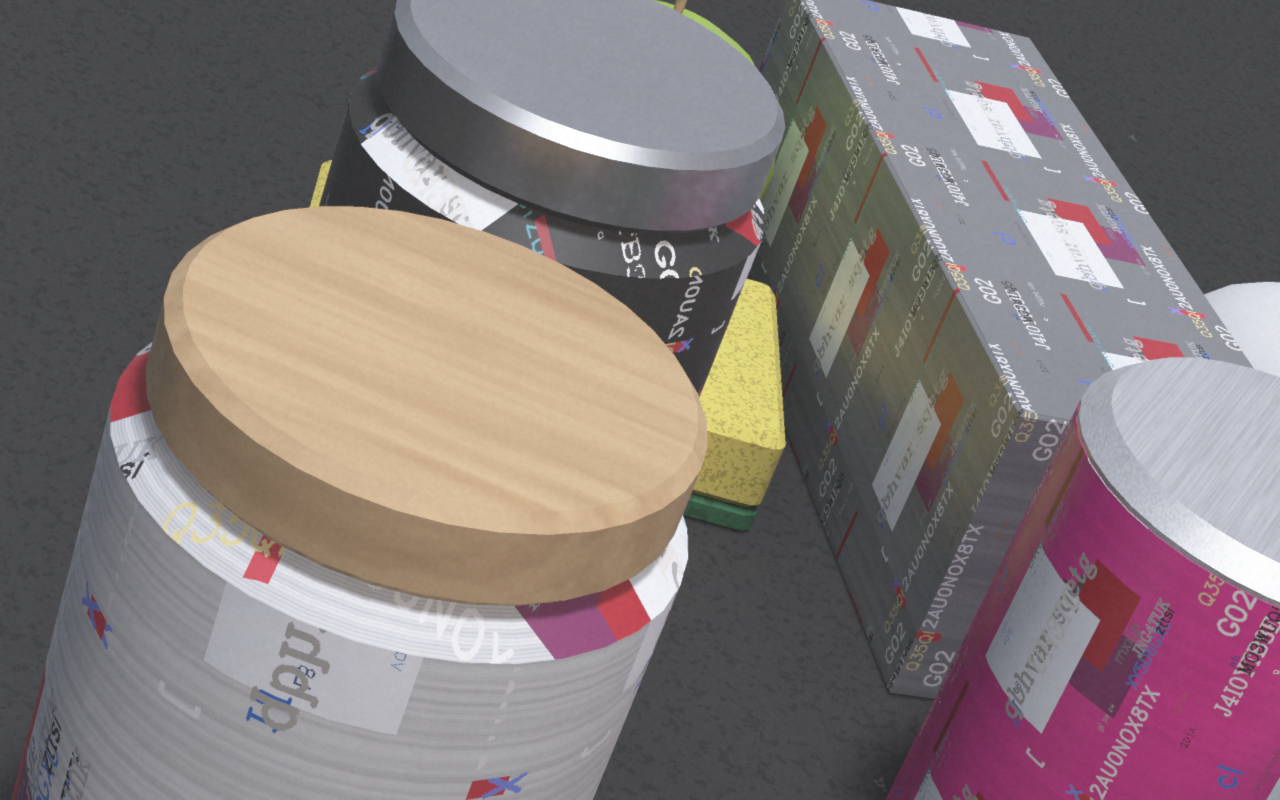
more distant of the point at <742, 137> / the jar seen at <369, 527> ... point at <742, 137>
camera range to the point at <333, 355> (mm) ... 323
the box seen at <945, 300> camera depth (mm) ... 526
sensor-to-point at <985, 482> distance (mm) ... 495
d(the point at <913, 107>, the box seen at <945, 300>) (mm) ... 87
viewer distance to the point at <241, 357> (mm) ... 316
